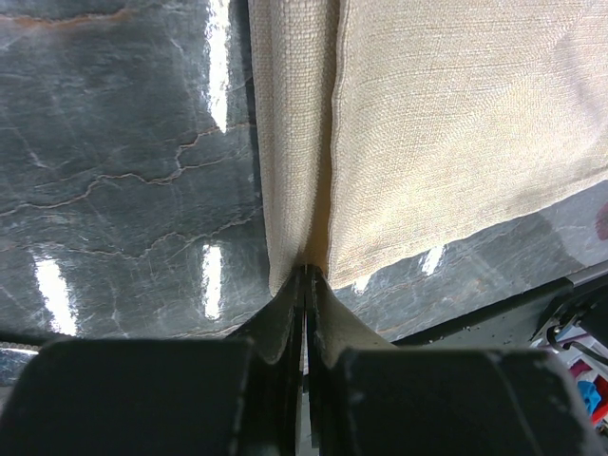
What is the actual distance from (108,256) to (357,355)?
10.5cm

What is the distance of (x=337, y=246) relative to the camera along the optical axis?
15.9 cm

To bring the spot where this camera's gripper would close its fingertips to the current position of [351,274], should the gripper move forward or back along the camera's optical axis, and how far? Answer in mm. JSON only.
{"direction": "forward", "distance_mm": 27}

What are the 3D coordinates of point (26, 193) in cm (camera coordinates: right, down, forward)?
(-7.2, -0.9, 9.3)

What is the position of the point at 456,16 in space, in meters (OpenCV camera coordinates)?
(0.047, -0.068, 0.118)

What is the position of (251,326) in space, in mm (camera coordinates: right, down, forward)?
(-14, 23, 89)

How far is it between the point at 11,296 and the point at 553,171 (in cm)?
24.7

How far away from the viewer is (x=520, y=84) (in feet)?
0.493

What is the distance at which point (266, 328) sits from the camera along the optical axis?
3.42 inches

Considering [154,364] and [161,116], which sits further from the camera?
[161,116]

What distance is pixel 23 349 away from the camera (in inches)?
4.62

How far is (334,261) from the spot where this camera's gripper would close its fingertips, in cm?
2.0

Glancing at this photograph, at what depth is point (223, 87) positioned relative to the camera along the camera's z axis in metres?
0.100

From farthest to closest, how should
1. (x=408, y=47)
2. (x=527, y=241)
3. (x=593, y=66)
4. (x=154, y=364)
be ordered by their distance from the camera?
(x=527, y=241) > (x=593, y=66) > (x=408, y=47) > (x=154, y=364)

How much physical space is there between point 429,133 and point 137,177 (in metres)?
0.106

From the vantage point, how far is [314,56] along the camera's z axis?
0.334ft

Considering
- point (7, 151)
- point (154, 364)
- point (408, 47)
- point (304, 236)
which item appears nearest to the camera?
point (154, 364)

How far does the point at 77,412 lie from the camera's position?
0.030 metres

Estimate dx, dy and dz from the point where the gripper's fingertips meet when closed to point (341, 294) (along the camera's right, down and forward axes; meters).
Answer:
(0.018, 0.014, 0.040)

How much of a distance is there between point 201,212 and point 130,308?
45mm

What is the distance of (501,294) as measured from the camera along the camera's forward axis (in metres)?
0.307

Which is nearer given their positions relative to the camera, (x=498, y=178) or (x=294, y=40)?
(x=294, y=40)

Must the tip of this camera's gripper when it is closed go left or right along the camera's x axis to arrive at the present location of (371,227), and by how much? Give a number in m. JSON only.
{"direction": "right", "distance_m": 0.029}

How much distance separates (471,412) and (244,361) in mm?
20

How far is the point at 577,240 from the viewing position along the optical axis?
31.8cm

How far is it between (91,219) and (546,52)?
17.5cm
